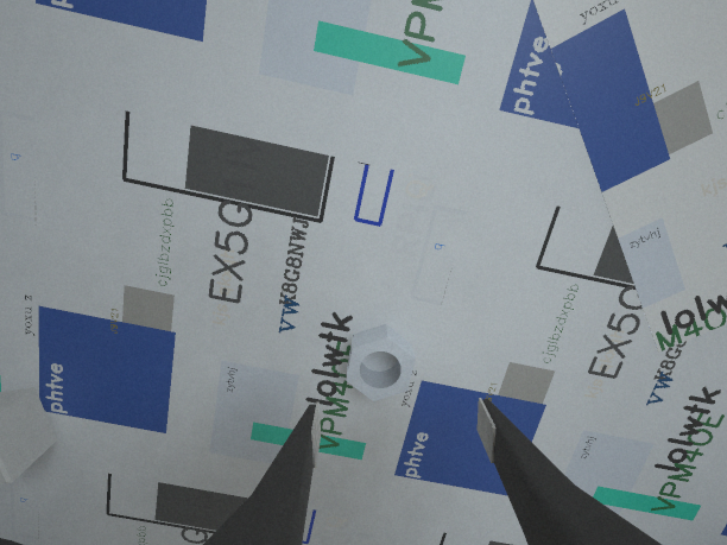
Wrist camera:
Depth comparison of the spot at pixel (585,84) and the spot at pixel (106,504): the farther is the spot at pixel (106,504).
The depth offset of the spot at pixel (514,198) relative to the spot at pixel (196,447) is -33mm.
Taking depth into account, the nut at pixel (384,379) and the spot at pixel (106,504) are 155mm apart.
